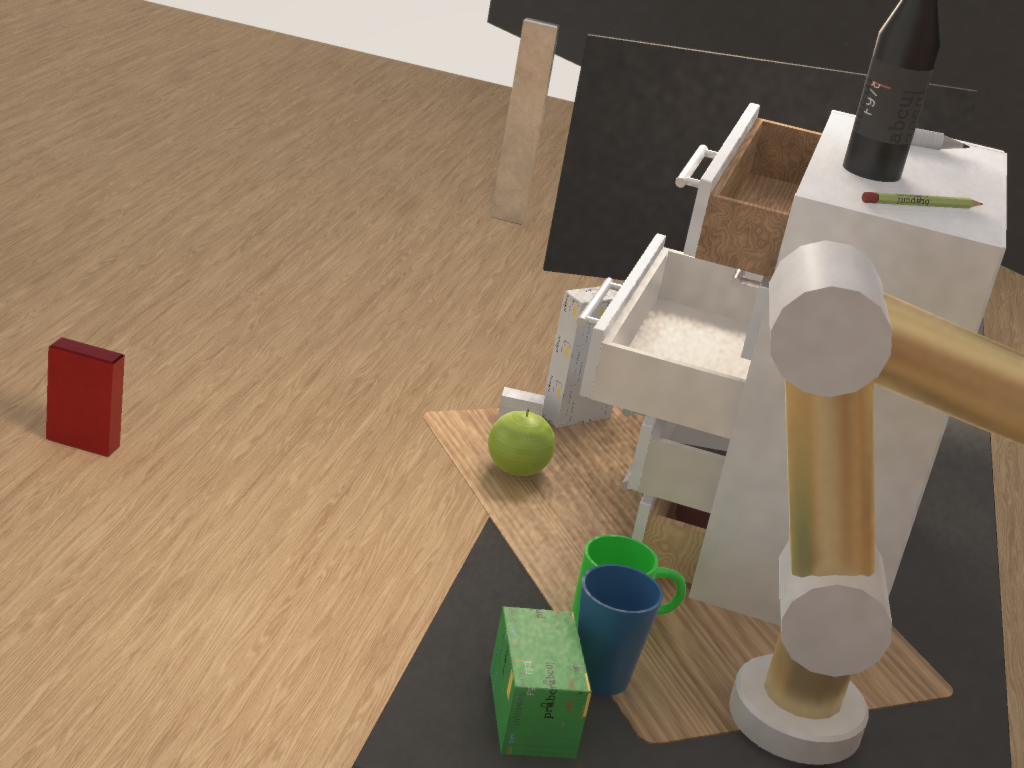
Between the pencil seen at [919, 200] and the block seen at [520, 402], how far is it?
2.1ft

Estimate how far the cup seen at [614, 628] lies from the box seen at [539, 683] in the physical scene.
roughly 0.4ft

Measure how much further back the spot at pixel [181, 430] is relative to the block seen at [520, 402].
It's 4.7ft deeper.

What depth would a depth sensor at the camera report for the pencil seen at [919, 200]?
4.8ft or so.

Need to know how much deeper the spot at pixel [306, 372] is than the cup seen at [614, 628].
7.5ft, approximately.

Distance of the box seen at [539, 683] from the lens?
Estimated at 4.4ft.

